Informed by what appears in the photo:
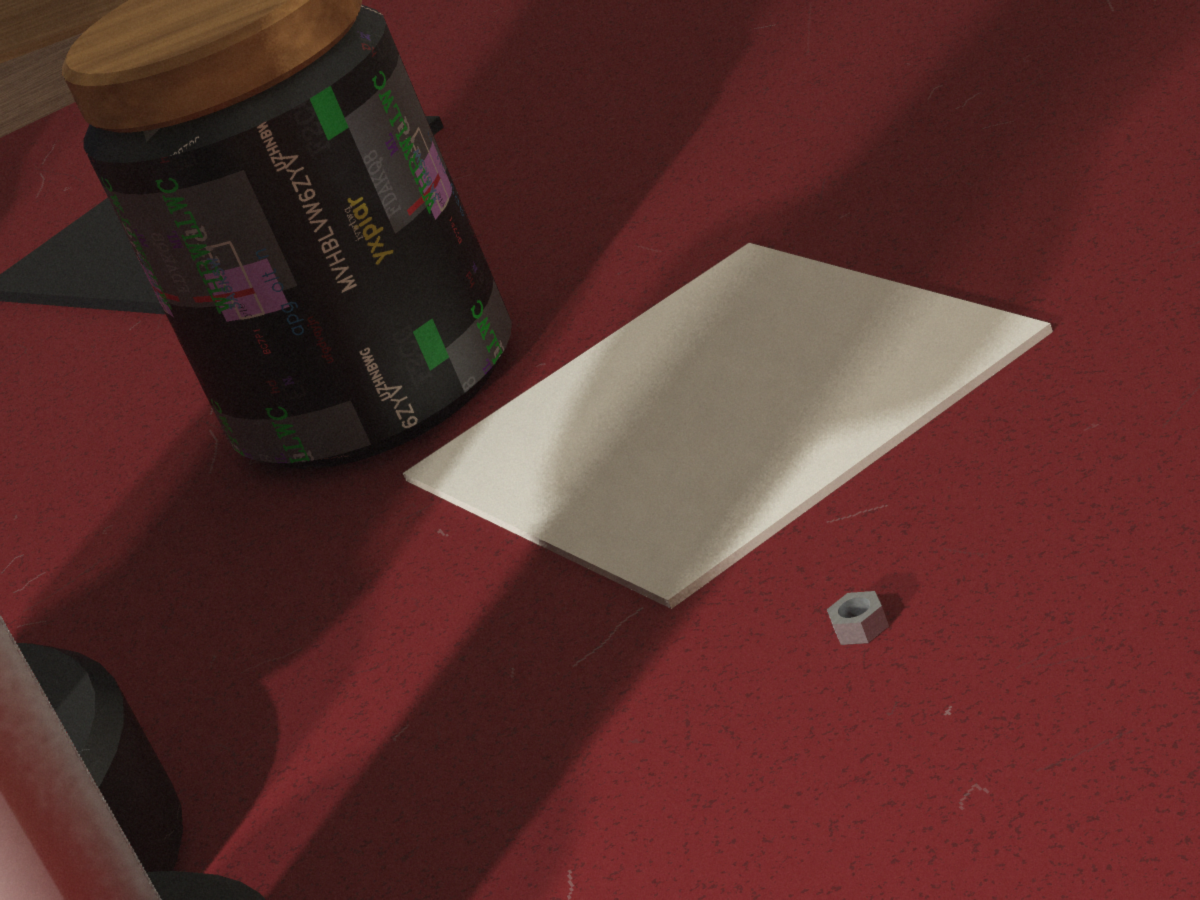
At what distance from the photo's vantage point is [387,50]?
58.8cm

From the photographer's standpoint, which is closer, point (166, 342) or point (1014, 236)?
point (1014, 236)

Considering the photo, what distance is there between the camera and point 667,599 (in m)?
0.504

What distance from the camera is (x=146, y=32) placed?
58.3 centimetres

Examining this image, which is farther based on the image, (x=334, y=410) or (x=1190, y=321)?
(x=334, y=410)

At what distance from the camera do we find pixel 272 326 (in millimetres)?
586

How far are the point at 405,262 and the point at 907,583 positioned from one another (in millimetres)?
164

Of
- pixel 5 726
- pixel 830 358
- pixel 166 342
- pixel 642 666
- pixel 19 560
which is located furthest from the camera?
pixel 166 342

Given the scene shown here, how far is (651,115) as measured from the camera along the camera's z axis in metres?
0.734

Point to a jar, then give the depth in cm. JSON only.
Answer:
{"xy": [291, 219], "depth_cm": 57.4}

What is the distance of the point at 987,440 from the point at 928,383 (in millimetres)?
28

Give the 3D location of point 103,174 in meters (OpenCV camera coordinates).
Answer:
(-0.114, -0.063, 0.585)

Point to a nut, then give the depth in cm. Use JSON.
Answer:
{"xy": [858, 618], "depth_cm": 47.0}

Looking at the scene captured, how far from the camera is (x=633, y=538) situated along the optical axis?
52.9 cm

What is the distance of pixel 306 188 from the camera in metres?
0.572

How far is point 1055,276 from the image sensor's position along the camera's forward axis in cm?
56.6

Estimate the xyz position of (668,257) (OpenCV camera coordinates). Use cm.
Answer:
(1.7, -4.9, 64.7)

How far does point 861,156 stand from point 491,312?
111 millimetres

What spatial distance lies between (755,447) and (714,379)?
0.037 meters
